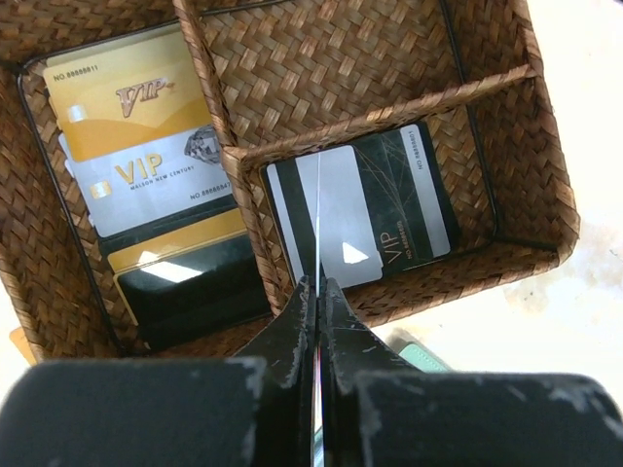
<question>distance from the surface at (12, 123) to the surface at (361, 160)? Use centimeters.</question>
<answer>around 19.2 cm</answer>
<question>I'm checking: the surface at (572, 114) further than 10 cm from the camera?</question>
<answer>yes</answer>
<question>How do the surface at (30, 300) and the surface at (561, 55) compare, which is closer to the camera?</question>
<answer>the surface at (30, 300)</answer>
<question>Is the surface at (227, 41) nearer than 50 cm to the camera or not?</question>
<answer>yes</answer>
